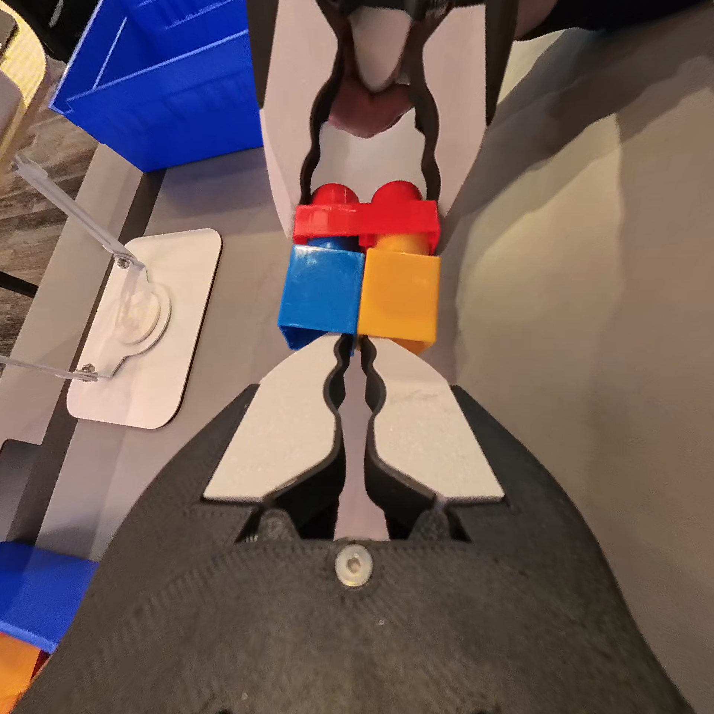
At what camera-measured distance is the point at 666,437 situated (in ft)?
0.565

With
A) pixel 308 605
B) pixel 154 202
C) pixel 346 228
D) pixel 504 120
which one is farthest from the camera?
pixel 154 202

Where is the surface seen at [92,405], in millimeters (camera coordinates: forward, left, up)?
(324, 285, -53)

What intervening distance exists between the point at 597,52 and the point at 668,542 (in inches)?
14.60

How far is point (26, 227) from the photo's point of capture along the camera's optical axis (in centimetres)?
218.1

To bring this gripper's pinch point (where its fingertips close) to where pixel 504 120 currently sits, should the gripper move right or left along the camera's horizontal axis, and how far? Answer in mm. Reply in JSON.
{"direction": "right", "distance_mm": 130}

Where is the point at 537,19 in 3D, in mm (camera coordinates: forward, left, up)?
(206, -124, 231)

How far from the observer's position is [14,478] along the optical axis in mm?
336

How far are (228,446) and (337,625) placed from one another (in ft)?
0.149

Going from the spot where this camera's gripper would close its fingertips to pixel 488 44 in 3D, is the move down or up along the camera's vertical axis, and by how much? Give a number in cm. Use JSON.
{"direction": "up", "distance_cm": 11.7}

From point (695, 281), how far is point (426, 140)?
193mm

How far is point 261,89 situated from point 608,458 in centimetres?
26.2

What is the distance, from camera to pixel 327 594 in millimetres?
46

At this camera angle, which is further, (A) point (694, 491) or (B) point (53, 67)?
(B) point (53, 67)

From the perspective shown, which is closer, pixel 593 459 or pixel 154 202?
pixel 593 459

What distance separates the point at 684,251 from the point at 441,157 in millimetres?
186

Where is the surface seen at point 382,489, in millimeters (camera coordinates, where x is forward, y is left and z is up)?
(71, -6, -31)

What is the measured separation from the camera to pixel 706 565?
0.504 feet

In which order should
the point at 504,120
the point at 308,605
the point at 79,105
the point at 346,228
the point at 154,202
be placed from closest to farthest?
the point at 308,605 → the point at 346,228 → the point at 504,120 → the point at 79,105 → the point at 154,202

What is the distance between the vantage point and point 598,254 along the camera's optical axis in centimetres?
21.0

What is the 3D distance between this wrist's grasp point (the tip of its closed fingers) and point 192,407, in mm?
219

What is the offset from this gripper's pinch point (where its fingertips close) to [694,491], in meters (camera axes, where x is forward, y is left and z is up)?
(0.020, -0.183, -0.083)

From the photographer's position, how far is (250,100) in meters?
0.302

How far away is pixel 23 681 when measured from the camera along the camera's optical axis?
212 mm

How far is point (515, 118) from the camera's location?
0.857 feet

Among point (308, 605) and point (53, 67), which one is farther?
point (53, 67)

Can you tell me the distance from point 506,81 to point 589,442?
318 mm
